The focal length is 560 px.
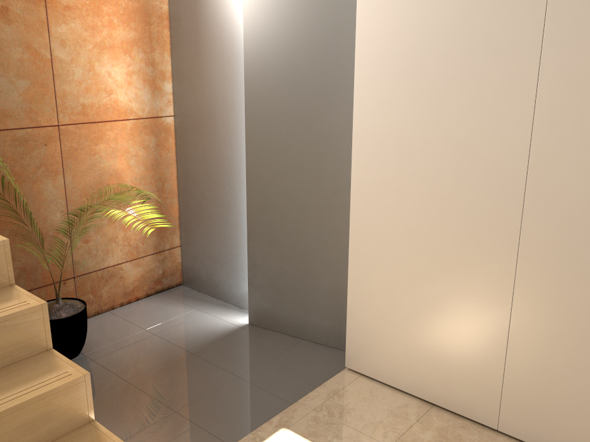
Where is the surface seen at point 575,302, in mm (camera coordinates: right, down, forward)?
(1045, 304, 2104)

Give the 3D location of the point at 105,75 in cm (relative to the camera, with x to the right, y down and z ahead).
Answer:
(-113, -86, 333)

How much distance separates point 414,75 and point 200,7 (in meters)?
1.64

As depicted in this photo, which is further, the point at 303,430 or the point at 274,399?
the point at 274,399

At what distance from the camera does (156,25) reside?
3.54 metres

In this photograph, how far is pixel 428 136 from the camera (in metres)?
2.35

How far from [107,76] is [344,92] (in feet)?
4.87

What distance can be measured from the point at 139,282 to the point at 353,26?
7.18 feet

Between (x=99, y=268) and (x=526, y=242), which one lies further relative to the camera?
(x=99, y=268)

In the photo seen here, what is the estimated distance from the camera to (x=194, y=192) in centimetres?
378

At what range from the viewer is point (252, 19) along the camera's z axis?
297 centimetres

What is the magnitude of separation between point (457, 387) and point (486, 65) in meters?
1.38

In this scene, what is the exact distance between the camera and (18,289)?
2082mm

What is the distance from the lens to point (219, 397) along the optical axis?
8.94ft

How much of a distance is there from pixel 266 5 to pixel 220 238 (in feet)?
4.94

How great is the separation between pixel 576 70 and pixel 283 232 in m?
1.72

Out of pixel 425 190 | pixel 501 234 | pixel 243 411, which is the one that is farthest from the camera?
pixel 243 411

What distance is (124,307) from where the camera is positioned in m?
3.71

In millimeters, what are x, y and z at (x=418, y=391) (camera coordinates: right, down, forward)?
(580, 800, 2652)

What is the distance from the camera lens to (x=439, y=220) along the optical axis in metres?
2.40

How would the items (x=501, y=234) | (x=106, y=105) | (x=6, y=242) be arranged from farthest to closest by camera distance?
1. (x=106, y=105)
2. (x=501, y=234)
3. (x=6, y=242)

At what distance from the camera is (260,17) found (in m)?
2.95

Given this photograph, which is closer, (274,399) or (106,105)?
(274,399)
